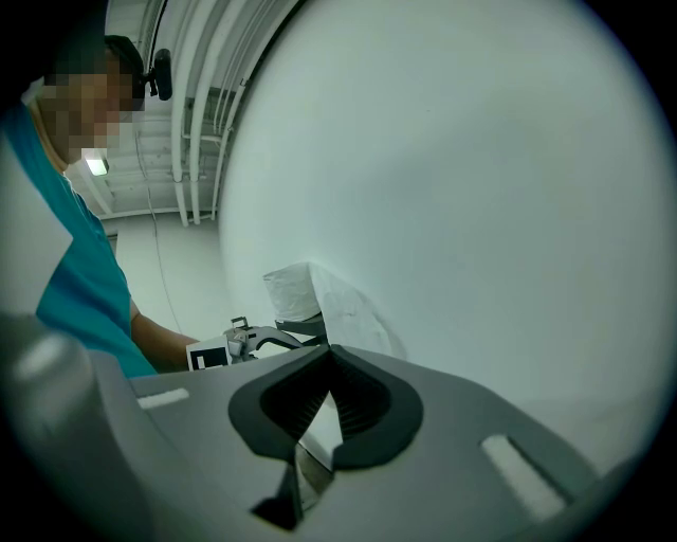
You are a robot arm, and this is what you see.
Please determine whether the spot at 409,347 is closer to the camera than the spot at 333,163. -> yes
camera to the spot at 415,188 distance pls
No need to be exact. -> 17 centimetres
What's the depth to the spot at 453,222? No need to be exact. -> 15 centimetres
